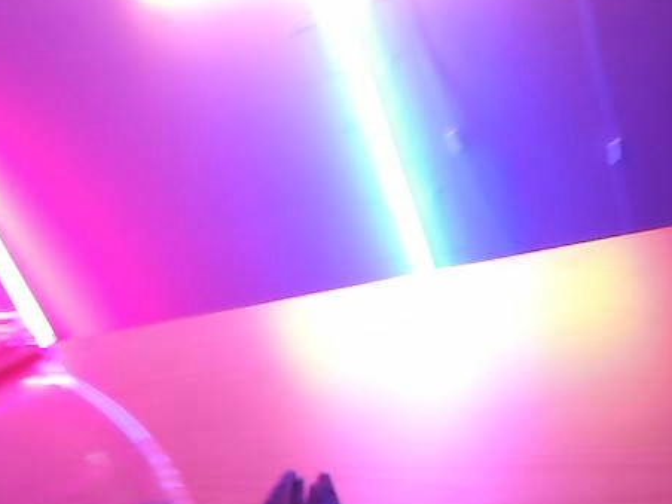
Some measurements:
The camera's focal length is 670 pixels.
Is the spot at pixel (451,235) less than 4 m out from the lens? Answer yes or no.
Yes
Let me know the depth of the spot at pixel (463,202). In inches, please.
76.6 in
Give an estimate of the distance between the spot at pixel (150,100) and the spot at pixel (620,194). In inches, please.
55.3 in
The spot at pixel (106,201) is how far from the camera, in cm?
231.3 cm
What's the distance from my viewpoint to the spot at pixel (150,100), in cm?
210.6 cm
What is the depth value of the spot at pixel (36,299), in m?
2.530 m
